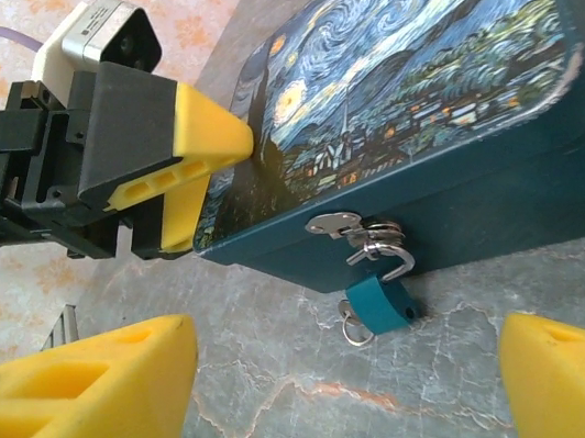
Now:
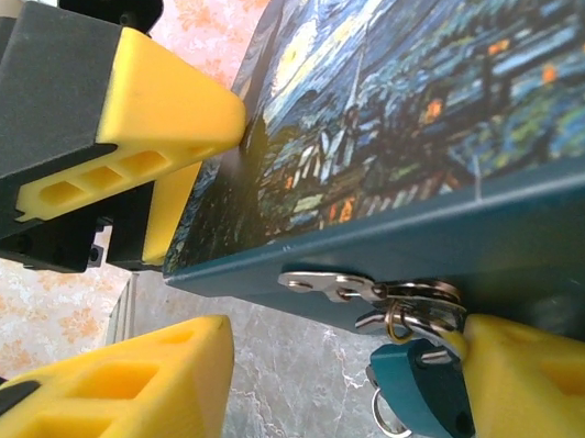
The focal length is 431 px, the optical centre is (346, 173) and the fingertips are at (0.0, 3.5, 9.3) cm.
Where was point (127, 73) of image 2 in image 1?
[185, 111]
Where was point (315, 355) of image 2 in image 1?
[292, 317]
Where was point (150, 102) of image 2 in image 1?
[200, 130]
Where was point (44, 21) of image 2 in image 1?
[120, 76]
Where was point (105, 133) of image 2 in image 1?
[177, 150]
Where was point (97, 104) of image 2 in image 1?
[169, 132]
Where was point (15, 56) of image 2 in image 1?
[104, 100]
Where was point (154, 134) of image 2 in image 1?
[205, 150]
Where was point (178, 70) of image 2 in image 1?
[213, 110]
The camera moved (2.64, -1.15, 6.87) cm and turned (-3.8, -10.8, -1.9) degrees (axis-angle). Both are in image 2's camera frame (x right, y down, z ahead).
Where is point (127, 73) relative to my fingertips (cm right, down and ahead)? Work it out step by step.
In image 1: (185, 111)
Lens distortion: small
Without the rotation = (185, 111) rotated by (3.8, 10.8, 1.9) degrees = (274, 81)
Shift in x = 274 - 127 = 147 px
Pixels from centre = 274 - 346 = -72 px
Depth = (focal length * move right - pixels from centre * move ahead) / shift = (431 * 2.64 - (-72) * 6.87) / 147 = (1137.84 - (-494.64)) / 147 = 1632.48 / 147 = 11.1 cm
Right of the camera = (x - centre x) * depth / focal length = (127 - 346) * 11.1 / 431 = -5.6 cm
Down from the camera = (y - centre y) * depth / focal length = (73 - 173) * 11.1 / 431 = -2.6 cm
From the fingertips = (right, down, depth) - fingertips = (-5.6, -2.6, 11.1) - (0.0, 3.5, 9.3) = (-5.6, -6.1, 1.8) cm
Would the fingertips close on that exact spot? no
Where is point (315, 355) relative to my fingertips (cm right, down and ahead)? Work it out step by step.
In image 1: (292, 317)
Lens distortion: small
Without the rotation = (292, 317) rotated by (3.8, 10.8, 1.9) degrees = (370, 284)
Shift in y = 284 - 355 = -71 px
Pixels from centre = 284 - 173 = 111 px
Depth = (focal length * move down - pixels from centre * move ahead) / shift = (431 * (-1.15) - 111 * 6.87) / (-71) = (-495.65 - 762.57) / (-71) = -1258.22 / (-71) = 17.7 cm
Right of the camera = (x - centre x) * depth / focal length = (315 - 346) * 17.7 / 431 = -1.3 cm
Down from the camera = (y - centre y) * depth / focal length = (355 - 173) * 17.7 / 431 = 7.5 cm
From the fingertips = (right, down, depth) - fingertips = (-1.3, 7.5, 17.7) - (0.0, 3.5, 9.3) = (-1.3, 4.0, 8.4) cm
Would the fingertips close on that exact spot? no
